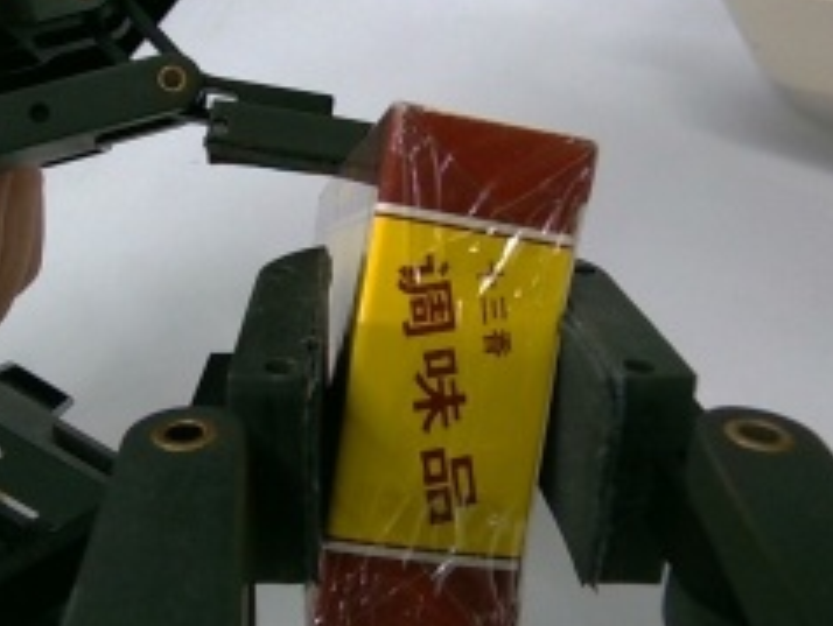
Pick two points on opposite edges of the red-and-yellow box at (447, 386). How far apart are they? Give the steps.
Actual span ≈ 2.2 cm
Edges: (340, 369), (547, 403)
Apparent span = √((547 − 340)² + (403 − 369)²) = 210 px
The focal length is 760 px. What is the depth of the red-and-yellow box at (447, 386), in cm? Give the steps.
Depth = focal length × actual span ÷ apparent span = 760 × 2.2 ÷ 210 = 8.0 cm
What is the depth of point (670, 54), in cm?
22.7
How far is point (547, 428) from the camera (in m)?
0.09
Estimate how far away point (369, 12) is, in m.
0.34
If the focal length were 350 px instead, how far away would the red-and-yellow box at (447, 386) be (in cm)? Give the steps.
Depth = focal length × actual span ÷ apparent span = 350 × 2.2 ÷ 210 = 3.7 cm
